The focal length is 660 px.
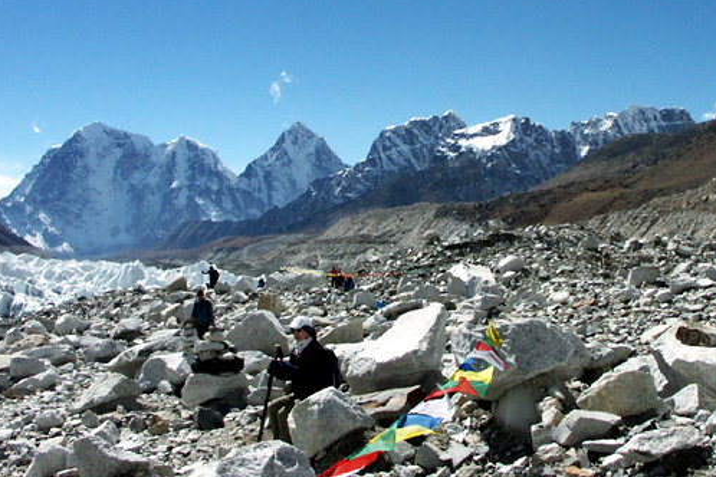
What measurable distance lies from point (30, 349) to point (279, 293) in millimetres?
7089

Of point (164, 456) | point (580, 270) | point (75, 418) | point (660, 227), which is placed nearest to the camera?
point (164, 456)

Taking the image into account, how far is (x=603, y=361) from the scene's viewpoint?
22.3 feet

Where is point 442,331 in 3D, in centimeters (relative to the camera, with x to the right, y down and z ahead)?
(99, 107, 764)

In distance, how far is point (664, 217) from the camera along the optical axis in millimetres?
39958

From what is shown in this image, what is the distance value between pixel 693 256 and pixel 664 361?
938 cm

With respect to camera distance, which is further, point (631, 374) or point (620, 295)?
point (620, 295)

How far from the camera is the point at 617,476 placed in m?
4.52

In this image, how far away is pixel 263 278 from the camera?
2372 cm

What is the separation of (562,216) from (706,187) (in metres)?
21.5

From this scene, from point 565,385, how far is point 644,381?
94cm

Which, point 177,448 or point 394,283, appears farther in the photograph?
point 394,283

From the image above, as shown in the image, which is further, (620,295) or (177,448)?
(620,295)

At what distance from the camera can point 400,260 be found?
23087mm

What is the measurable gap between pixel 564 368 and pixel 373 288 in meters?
11.3

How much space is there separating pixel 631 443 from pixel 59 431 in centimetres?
689

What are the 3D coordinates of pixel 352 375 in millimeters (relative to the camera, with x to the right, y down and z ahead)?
(-36, 1559, 7618)

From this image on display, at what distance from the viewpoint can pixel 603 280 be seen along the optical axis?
12.7 metres

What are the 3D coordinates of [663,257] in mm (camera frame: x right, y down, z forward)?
(6905, 444, 14357)

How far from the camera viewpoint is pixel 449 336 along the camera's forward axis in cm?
1003

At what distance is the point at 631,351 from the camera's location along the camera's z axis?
7.26 m

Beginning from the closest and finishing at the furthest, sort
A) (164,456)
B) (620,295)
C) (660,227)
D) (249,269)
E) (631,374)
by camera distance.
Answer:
(631,374)
(164,456)
(620,295)
(660,227)
(249,269)

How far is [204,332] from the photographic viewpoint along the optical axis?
499 inches
